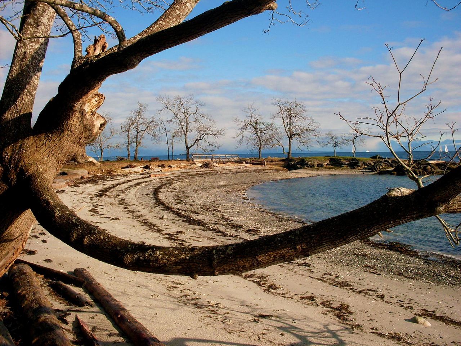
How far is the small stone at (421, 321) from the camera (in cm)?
451.6
